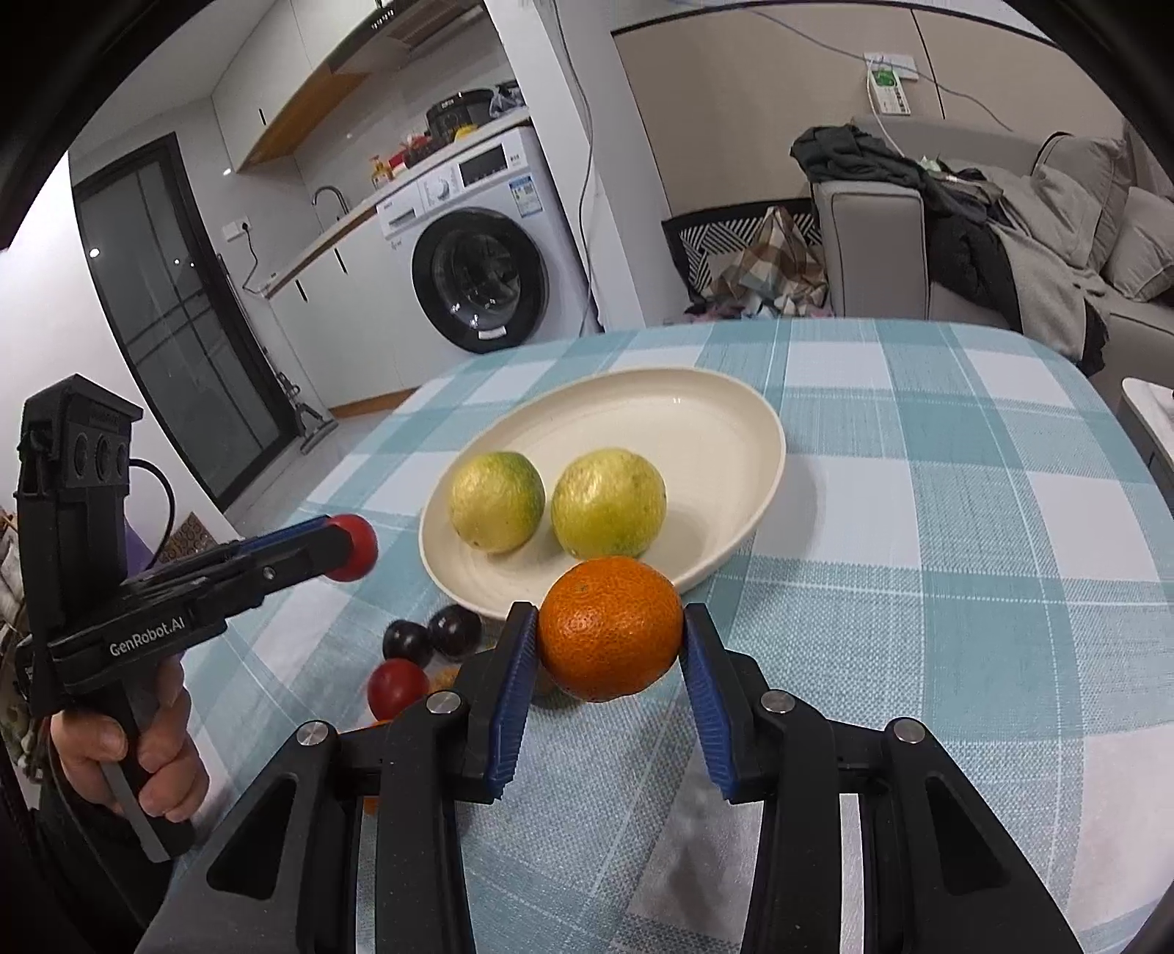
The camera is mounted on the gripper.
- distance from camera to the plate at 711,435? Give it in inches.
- Somewhere near 9.8 in.
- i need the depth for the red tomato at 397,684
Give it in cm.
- 15.7 cm.
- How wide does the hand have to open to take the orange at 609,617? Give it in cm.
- 3.5 cm, roughly.
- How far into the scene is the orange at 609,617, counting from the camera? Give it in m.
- The camera is 0.101 m from the orange at 609,617.
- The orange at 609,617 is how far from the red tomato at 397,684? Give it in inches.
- approx 4.4 in
